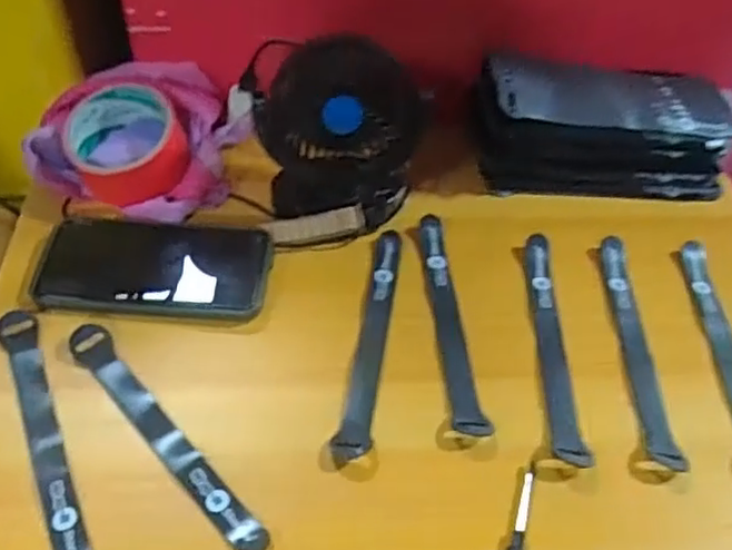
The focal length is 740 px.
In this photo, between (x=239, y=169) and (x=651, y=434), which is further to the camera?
(x=239, y=169)

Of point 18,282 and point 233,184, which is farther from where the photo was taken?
point 233,184

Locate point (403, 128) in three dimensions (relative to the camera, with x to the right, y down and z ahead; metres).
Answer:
(0.028, -0.111, 0.560)

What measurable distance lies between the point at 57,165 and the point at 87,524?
0.308 m

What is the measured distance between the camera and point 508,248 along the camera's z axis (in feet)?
1.909

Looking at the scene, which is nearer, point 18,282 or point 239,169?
point 18,282

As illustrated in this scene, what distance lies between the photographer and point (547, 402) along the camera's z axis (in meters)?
0.490

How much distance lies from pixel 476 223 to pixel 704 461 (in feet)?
0.793

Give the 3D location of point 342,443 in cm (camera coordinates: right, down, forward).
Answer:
(-1.5, 10.3, 45.2)

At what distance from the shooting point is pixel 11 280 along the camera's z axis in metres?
0.543

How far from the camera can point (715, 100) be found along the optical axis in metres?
0.622

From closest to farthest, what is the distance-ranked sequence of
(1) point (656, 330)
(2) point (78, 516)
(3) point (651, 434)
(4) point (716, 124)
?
(2) point (78, 516) → (3) point (651, 434) → (1) point (656, 330) → (4) point (716, 124)

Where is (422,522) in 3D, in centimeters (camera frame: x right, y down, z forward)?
(3.3, 14.4, 43.2)

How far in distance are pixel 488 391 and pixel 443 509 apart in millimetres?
92

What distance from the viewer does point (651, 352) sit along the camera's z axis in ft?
1.708

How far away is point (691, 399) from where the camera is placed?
49.4cm

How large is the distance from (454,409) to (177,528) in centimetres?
18.3

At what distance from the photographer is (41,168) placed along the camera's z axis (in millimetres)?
596

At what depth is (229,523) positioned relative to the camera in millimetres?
423

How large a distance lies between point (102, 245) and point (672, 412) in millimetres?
588

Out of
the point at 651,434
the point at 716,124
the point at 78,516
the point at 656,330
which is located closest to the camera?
the point at 78,516

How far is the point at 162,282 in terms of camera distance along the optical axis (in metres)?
0.935

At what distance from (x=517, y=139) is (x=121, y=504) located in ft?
1.300
